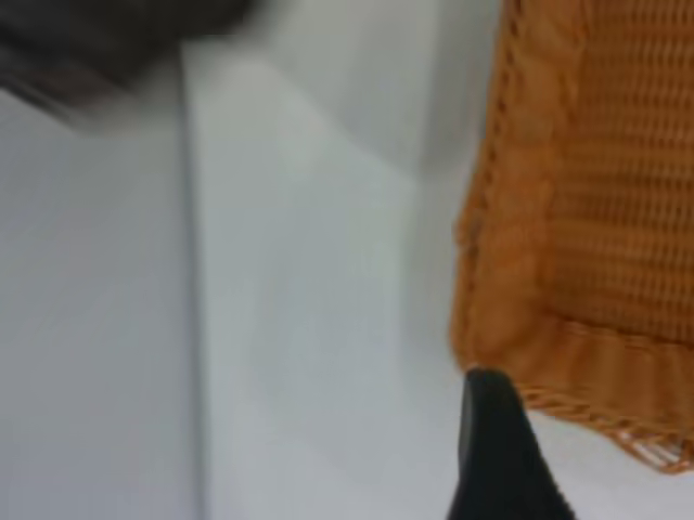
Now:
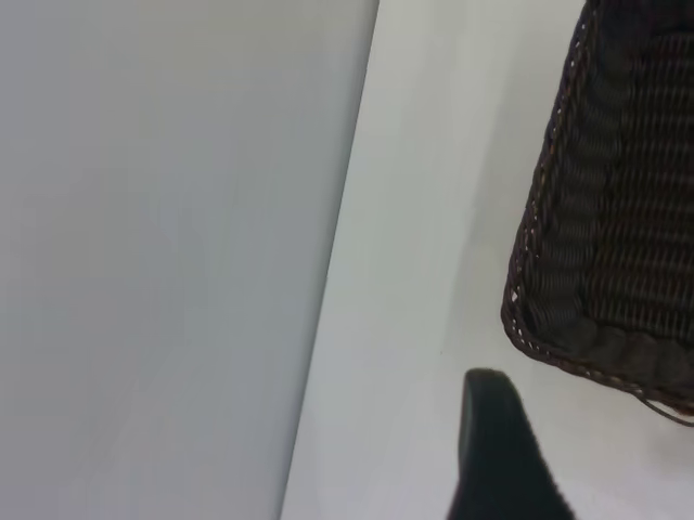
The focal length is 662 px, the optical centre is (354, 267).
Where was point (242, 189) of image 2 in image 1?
[30, 204]
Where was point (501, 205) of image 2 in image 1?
[397, 164]
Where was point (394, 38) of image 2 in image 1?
out of view
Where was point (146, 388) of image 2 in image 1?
out of view
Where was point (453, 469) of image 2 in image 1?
[392, 502]
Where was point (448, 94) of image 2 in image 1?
[301, 20]
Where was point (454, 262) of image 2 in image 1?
[350, 246]
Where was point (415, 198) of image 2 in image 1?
[285, 168]
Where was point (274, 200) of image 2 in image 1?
[88, 206]
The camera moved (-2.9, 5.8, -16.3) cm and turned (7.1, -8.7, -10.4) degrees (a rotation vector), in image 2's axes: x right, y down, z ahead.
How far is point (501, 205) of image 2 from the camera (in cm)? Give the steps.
Match in image 1: (397, 164)
Lens distortion: small
Without the rotation = (397, 164) rotated by (-7.1, 8.7, 10.4) degrees = (509, 264)
Parallax in y = 264 - 205 = 59 px
Pixels from centre = 264 - 267 = -3 px
Depth = (focal length · move down - pixels from centre · move ahead) / parallax = (662 · 5.8 - (-3) · (-16.3)) / 59 = (3839.6 - 48.9) / 59 = 3790.7 / 59 = 64.2 cm
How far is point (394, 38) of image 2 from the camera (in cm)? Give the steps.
Match in image 1: out of view, so can't triangulate
Depth by eye ≈ 73.2 cm
